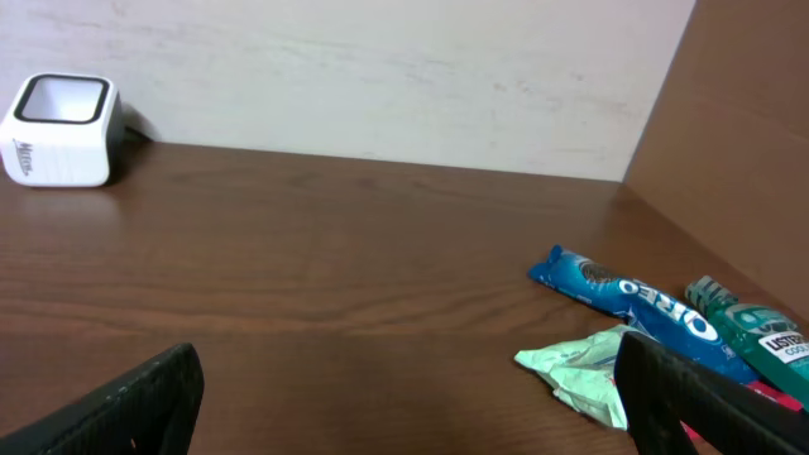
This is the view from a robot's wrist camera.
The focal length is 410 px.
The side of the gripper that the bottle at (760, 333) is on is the right.
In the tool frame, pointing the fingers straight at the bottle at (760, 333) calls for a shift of 31.3 centimeters right and 16.2 centimeters down.
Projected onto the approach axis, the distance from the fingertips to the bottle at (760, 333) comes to 21.5 centimeters.
